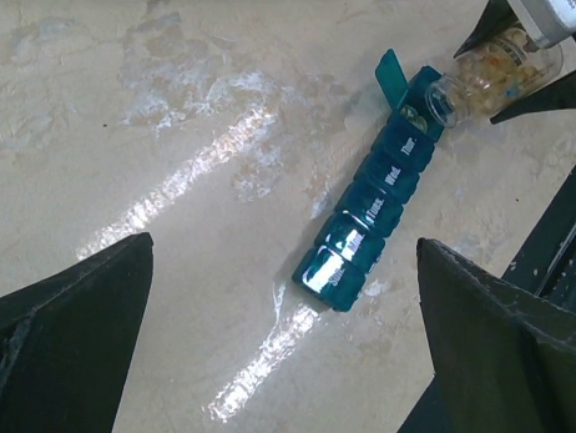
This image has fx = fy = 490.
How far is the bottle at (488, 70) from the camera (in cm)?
35.0
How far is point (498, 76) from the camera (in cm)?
33.2
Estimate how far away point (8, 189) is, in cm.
27.5
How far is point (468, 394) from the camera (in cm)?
10.1
